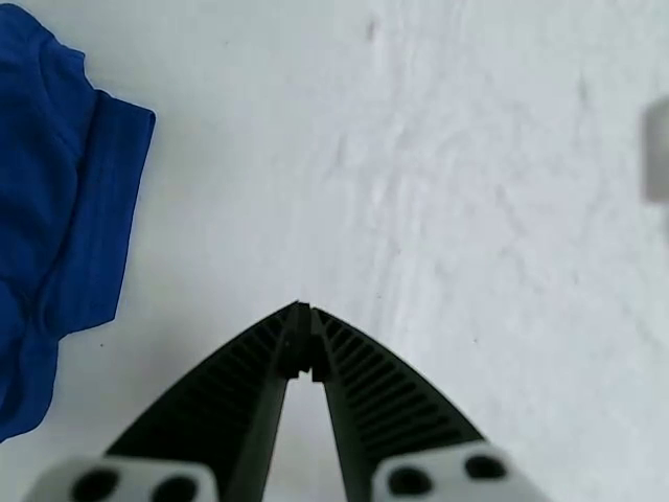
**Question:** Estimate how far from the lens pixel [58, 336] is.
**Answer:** 227 mm.

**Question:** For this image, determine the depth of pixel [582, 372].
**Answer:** 206 mm.

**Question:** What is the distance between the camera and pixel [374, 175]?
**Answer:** 206 mm.

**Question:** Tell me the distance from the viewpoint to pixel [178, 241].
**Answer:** 223 mm.

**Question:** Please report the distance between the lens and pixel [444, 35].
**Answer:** 193 mm.

